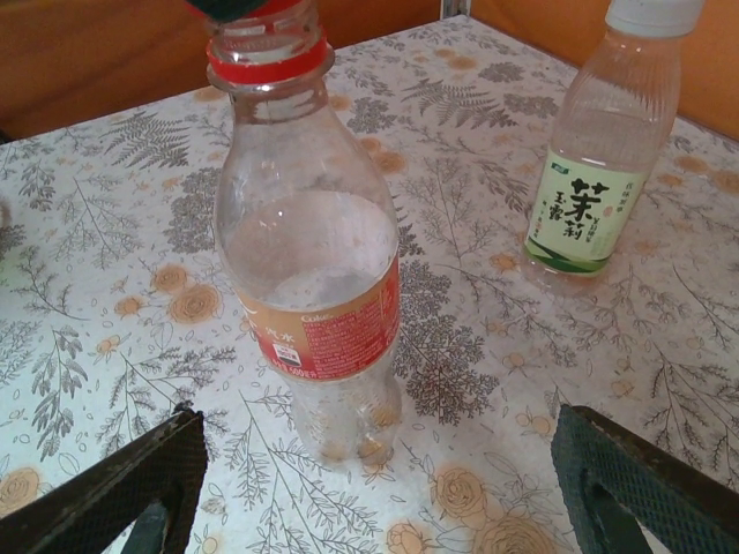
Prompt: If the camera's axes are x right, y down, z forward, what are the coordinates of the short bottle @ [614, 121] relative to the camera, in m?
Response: (0.131, -0.086, 0.240)

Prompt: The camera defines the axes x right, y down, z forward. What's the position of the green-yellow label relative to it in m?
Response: (0.131, -0.047, 0.276)

